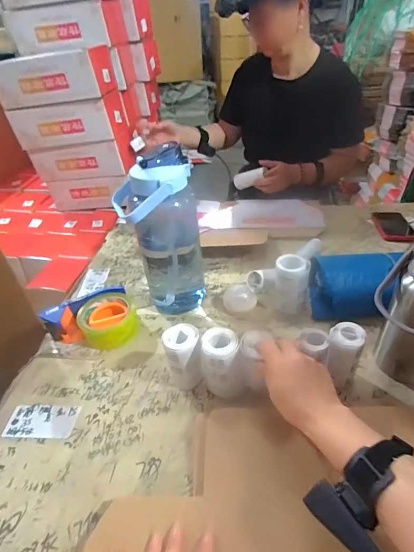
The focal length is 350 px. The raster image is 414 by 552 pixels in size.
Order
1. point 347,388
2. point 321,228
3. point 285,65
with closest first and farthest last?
point 347,388 → point 321,228 → point 285,65

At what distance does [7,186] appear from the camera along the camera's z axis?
1.464m

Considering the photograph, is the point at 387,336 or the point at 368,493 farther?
the point at 387,336

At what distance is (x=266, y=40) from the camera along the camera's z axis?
105.6 cm

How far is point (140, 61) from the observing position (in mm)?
1255

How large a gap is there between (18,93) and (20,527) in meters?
1.061

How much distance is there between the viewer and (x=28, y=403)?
1.770 ft

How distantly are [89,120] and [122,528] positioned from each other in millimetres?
1033

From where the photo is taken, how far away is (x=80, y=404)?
529 mm

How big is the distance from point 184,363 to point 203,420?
0.267 feet

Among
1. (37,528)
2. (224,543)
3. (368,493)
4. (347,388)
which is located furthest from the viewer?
(347,388)

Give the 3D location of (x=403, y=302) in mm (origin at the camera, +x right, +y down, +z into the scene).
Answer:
(266, 37, 454)

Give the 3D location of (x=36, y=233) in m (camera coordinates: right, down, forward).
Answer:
(-0.538, -0.131, 1.149)

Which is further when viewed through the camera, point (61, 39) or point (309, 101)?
point (309, 101)

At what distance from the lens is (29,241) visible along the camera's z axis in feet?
3.603

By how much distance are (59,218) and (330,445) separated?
113.4 centimetres

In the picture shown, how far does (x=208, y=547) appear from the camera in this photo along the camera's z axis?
1.161 ft

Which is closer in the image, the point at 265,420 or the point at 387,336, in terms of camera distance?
the point at 265,420

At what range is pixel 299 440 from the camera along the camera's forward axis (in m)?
0.425

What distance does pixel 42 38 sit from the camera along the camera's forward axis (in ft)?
3.686

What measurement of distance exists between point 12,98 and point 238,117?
2.402 ft

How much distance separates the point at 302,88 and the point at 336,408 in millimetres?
1208

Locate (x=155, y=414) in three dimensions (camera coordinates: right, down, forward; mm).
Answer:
(-74, 203, 503)
